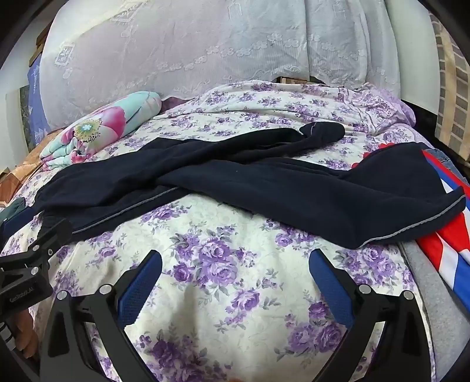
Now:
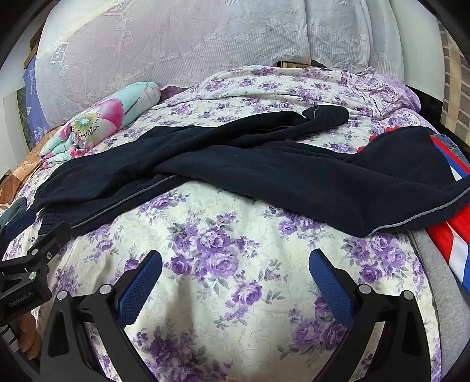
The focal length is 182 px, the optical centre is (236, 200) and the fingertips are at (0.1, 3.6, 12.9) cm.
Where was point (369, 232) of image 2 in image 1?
[360, 244]
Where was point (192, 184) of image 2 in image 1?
[194, 196]
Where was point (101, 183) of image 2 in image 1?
[104, 191]
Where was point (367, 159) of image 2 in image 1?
[360, 176]
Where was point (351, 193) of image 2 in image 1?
[344, 208]
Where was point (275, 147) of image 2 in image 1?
[273, 164]
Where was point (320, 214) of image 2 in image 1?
[314, 228]
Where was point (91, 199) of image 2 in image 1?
[93, 206]
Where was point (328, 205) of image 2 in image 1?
[322, 219]
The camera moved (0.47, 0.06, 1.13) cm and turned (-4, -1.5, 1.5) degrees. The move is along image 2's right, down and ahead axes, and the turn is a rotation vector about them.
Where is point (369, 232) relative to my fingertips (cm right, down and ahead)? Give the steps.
In image 1: (360, 244)
Lens distortion: too large to triangulate
Depth by eye ≈ 13.4 cm
Right of the camera ≈ 12.4 cm
Down from the camera ≈ 3.0 cm
From the fingertips = (right, down, depth) - fingertips = (12.4, 3.0, 13.4) - (0.1, 3.6, 12.9) = (12.3, -0.6, 0.5) cm
Would the fingertips close on that exact spot? no
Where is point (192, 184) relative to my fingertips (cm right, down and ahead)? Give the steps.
In image 1: (194, 196)
Lens distortion: small
Without the rotation = (194, 196) rotated by (4, 1.5, -1.5) degrees = (199, 184)
Disparity in x = 199 - 192 = 7 px, too small to triangulate
Depth by eye ≈ 21.3 cm
Right of the camera = (x - centre x) · depth / focal length = (192 - 236) · 21.3 / 182 = -5.1 cm
Down from the camera = (y - centre y) · depth / focal length = (184 - 200) · 21.3 / 182 = -1.9 cm
From the fingertips = (right, down, depth) - fingertips = (-5.1, -1.9, 21.3) - (0.1, 3.6, 12.9) = (-5.2, -5.5, 8.4) cm
Would the fingertips close on that exact spot? no
